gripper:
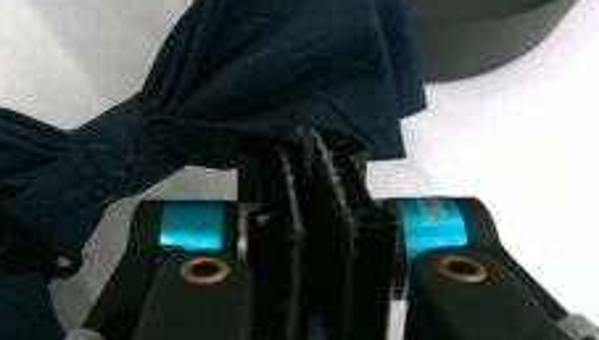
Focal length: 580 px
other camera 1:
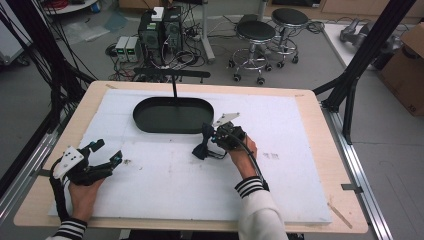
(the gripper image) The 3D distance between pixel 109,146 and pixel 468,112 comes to twelve centimetres.
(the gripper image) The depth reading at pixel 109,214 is thirteen centimetres.
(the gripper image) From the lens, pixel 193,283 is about seven centimetres away.
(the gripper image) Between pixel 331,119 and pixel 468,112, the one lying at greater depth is pixel 468,112.
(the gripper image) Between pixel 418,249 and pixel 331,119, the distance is three centimetres.
